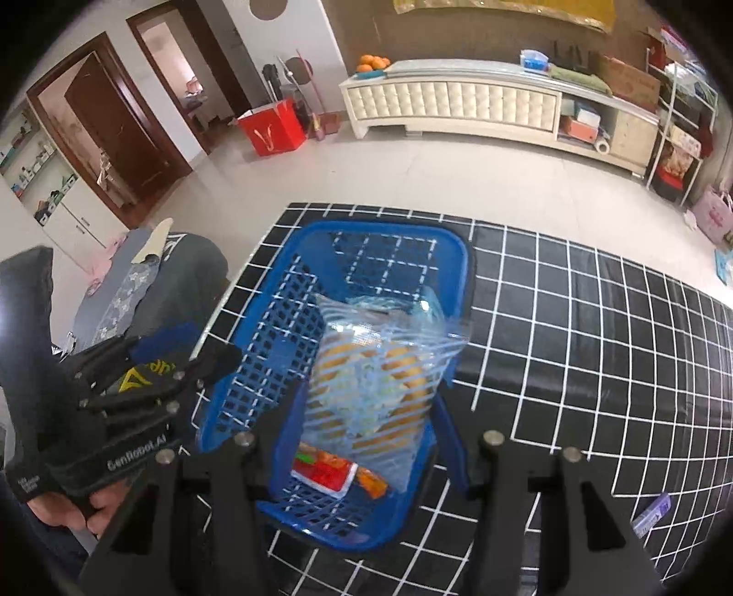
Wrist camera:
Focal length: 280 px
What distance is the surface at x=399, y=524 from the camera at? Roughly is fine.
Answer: 0.12 metres
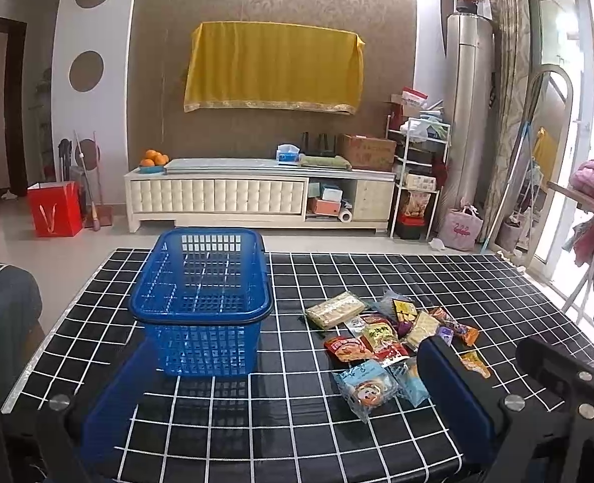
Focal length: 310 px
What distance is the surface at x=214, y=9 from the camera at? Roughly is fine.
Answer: 1.53 metres
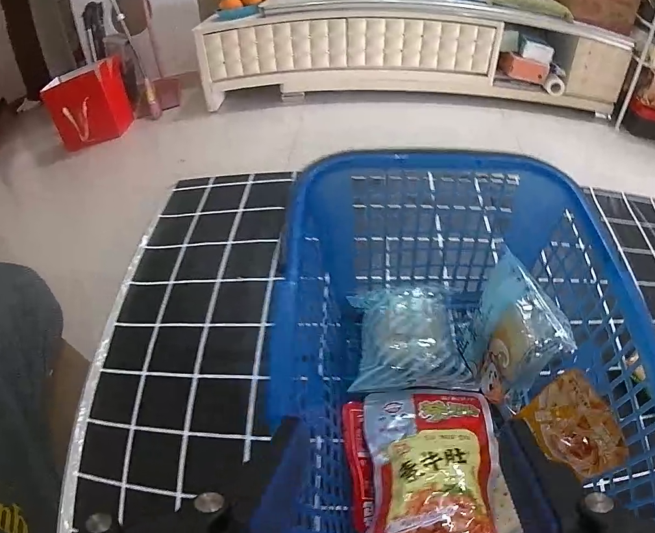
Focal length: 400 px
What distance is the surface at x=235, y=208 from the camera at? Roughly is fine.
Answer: 0.40 metres
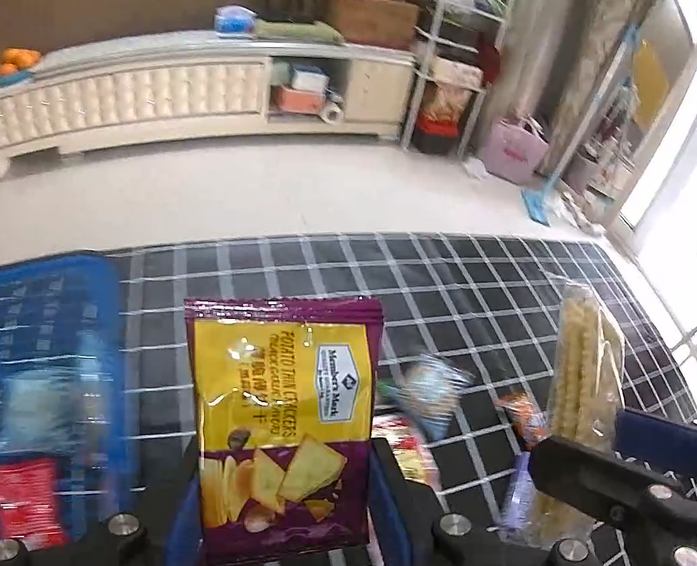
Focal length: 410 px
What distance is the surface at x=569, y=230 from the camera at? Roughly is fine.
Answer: 1.55 metres
